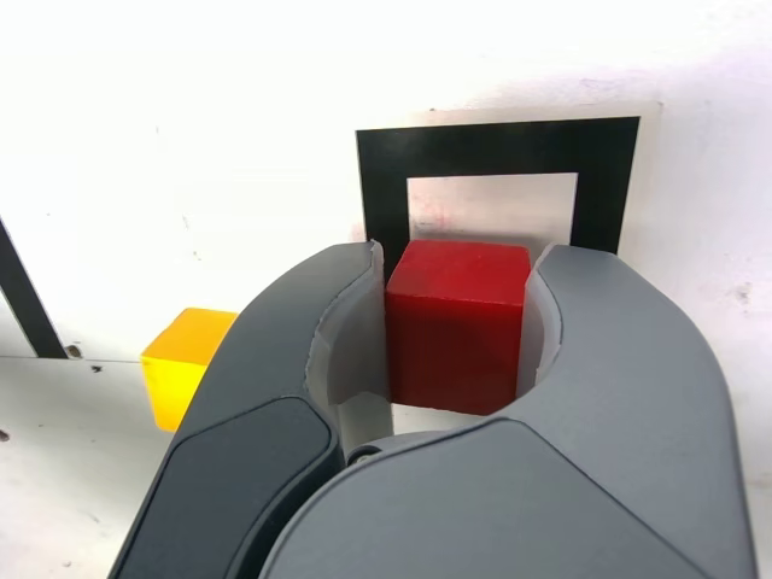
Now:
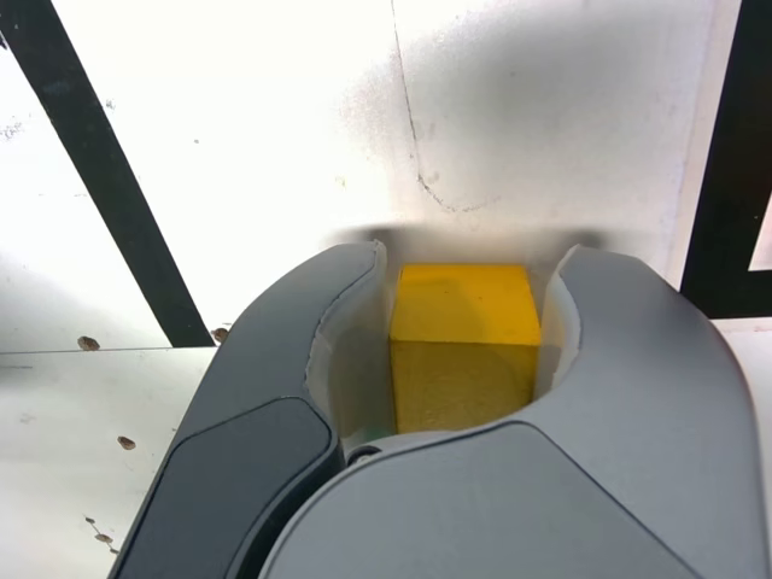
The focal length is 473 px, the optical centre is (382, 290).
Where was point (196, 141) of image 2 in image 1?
[48, 215]
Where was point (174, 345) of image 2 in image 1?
[39, 356]
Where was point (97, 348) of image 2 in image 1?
out of view
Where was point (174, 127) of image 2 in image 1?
[33, 204]
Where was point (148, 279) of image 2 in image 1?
[18, 304]
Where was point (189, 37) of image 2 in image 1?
[41, 152]
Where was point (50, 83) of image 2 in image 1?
out of view
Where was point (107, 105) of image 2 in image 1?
out of view
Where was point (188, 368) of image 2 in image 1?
[50, 374]
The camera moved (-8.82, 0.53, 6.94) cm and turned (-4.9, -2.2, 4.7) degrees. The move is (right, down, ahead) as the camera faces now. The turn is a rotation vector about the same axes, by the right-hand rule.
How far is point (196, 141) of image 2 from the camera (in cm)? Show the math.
Match in image 1: (48, 215)
Lens distortion: small
Corrected for the turn = (48, 215) rotated by (4.9, 2.2, -4.7) degrees = (63, 202)
Disparity in x = 63 − 196 = -133 px
Pixels from centre = 63 − 382 = -319 px
Depth = (focal length × move right − pixels from centre × move ahead) ÷ disparity = (473 × (-8.82) − (-319) × 6.94) ÷ (-133) = (-4171.86 − (-2213.86)) ÷ (-133) = -1958 ÷ (-133) = 14.7 cm
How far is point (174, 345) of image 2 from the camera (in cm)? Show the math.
Match in image 1: (39, 356)
Lens distortion: small
Corrected for the turn = (39, 356) rotated by (4.9, 2.2, -4.7) degrees = (74, 340)
Disparity in x = 74 − 174 = -100 px
Pixels from centre = 74 − 382 = -308 px
Depth = (focal length × move right − pixels from centre × move ahead) ÷ disparity = (473 × (-8.82) − (-308) × 6.94) ÷ (-100) = (-4171.86 − (-2137.52)) ÷ (-100) = -2034.34 ÷ (-100) = 20.3 cm
